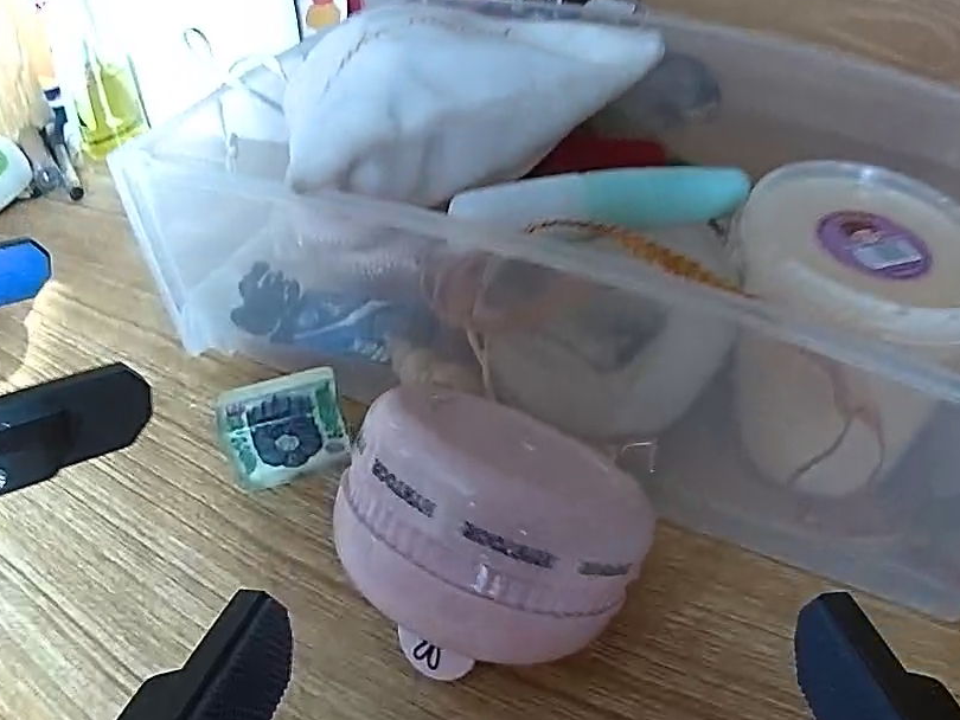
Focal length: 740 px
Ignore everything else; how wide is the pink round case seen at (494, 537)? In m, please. About 0.058m across.
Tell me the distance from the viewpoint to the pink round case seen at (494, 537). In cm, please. 12.3cm, roughly.
